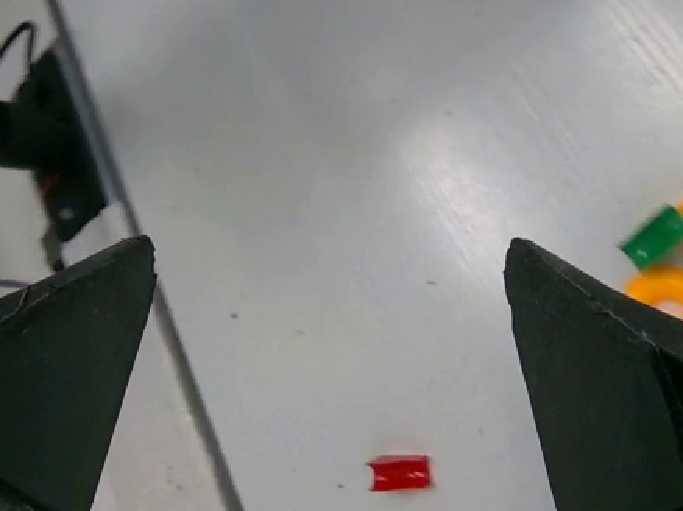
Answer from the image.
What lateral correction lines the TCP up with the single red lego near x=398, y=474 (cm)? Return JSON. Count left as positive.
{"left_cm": -3.4}

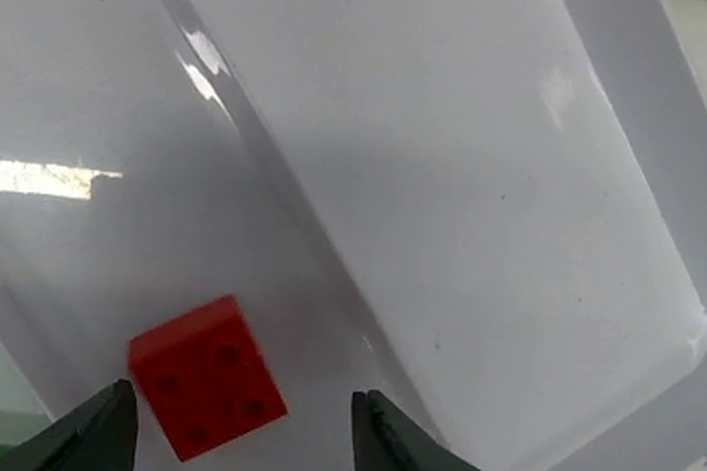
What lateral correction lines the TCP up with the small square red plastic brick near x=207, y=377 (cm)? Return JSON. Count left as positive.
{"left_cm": 1.0}

